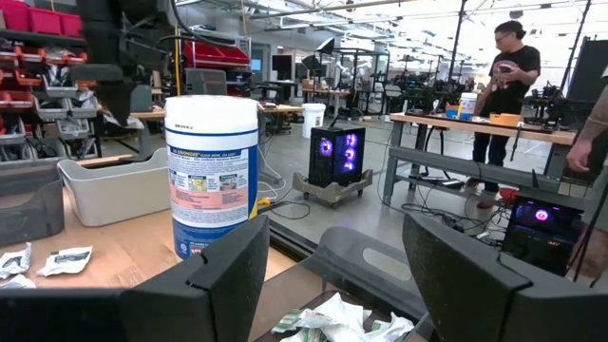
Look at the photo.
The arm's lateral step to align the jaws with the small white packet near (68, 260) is 12.6 in to the left.
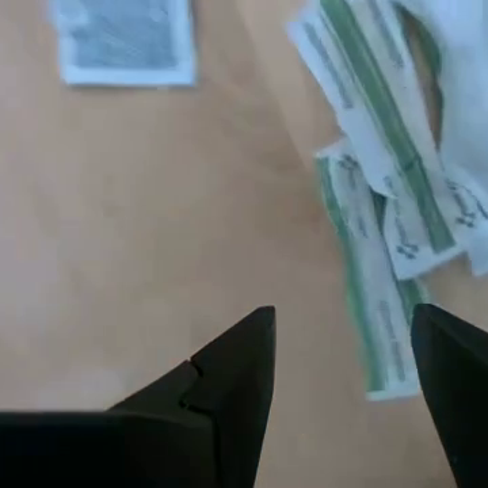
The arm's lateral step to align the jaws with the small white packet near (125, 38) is 2.6 in to the left.
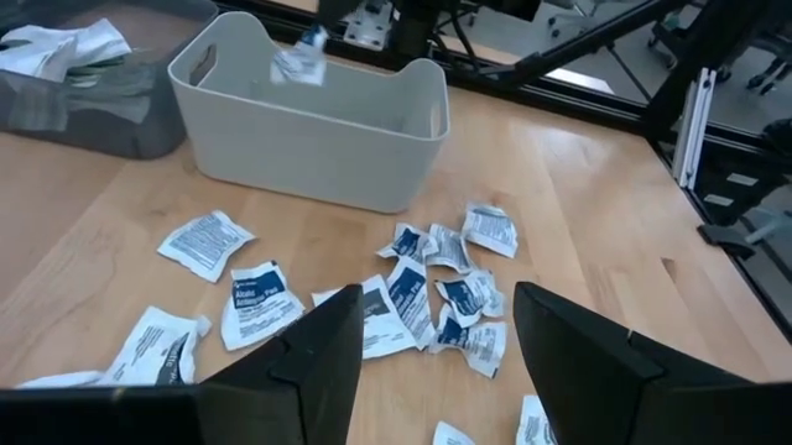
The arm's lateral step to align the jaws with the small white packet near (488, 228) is 2.5 in to the right.
